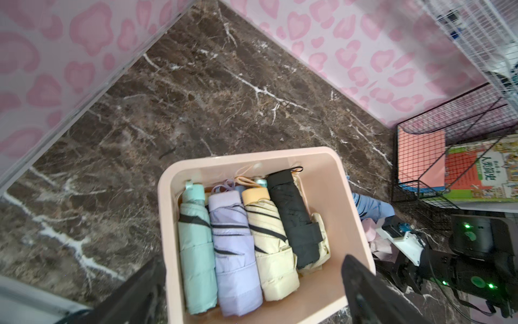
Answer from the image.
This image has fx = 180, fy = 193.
Input: Distance from the end of the fingers to the storage box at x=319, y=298, please. (in centimetres)
Output: 23.7cm
